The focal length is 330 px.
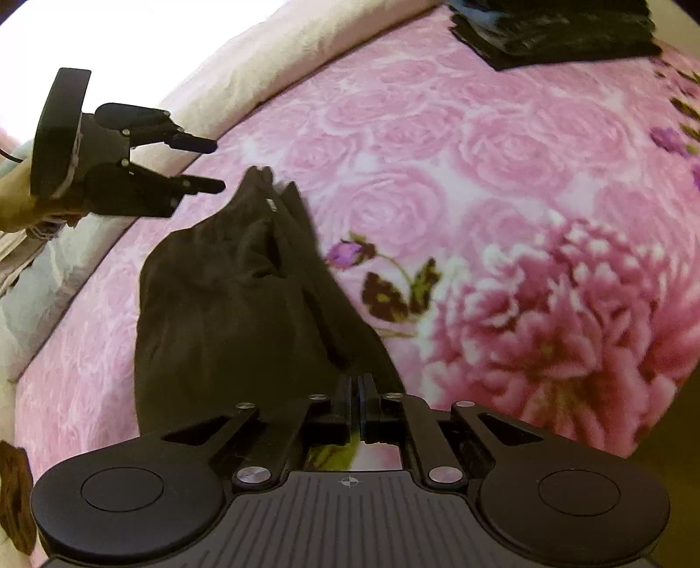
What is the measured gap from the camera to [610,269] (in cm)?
19.0

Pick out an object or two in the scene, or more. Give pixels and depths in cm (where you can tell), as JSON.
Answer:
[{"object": "brown cloth", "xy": [15, 493]}, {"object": "pink floral bedspread", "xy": [481, 174], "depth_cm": 27.1}, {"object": "dark brown garment", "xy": [228, 306]}]

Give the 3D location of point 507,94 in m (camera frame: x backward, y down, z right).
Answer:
(-0.307, -0.265, 0.189)

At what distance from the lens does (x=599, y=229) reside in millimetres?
204

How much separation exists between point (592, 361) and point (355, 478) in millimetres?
194

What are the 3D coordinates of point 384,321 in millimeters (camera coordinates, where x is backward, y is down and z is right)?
(-249, 9, 23)

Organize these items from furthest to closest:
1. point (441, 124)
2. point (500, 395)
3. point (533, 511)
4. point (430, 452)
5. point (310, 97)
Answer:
point (310, 97), point (441, 124), point (500, 395), point (430, 452), point (533, 511)

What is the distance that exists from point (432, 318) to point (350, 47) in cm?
63.7

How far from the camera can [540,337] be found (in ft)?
0.643

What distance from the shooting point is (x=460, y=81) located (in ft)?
1.150

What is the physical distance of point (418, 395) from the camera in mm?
215

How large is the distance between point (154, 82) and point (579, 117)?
1.278 meters

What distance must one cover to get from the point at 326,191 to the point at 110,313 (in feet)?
1.440

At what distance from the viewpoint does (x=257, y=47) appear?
49.5 cm

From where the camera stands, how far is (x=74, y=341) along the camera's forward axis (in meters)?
0.508

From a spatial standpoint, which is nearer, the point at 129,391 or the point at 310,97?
the point at 129,391

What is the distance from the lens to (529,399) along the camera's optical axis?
7.22 inches

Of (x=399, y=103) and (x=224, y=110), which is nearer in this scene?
(x=399, y=103)
